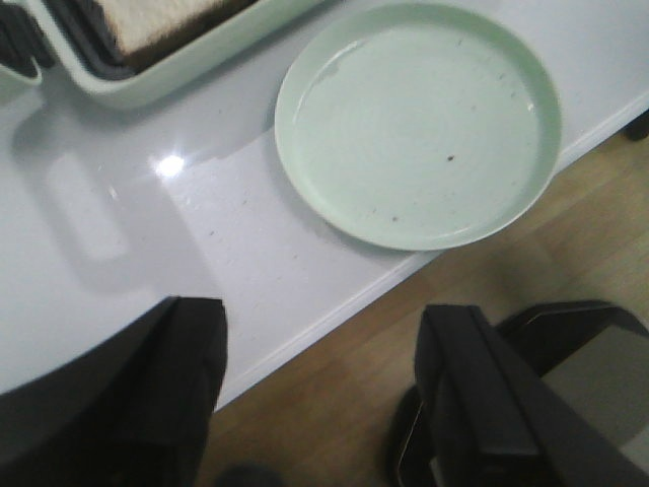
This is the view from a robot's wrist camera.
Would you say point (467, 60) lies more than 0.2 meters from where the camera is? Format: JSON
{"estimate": true}
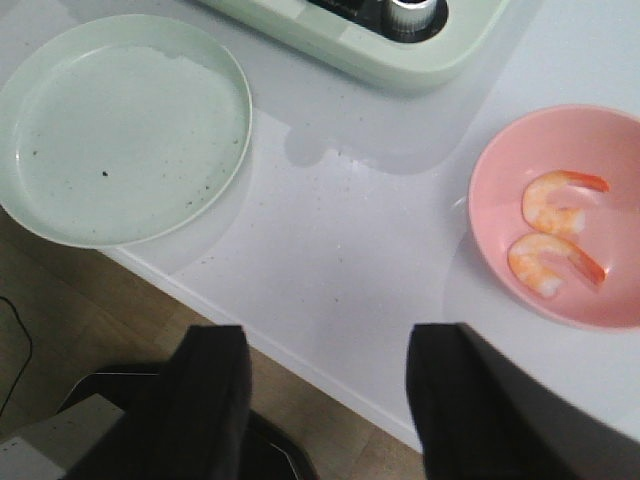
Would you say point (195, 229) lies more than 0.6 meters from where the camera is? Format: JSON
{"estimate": false}
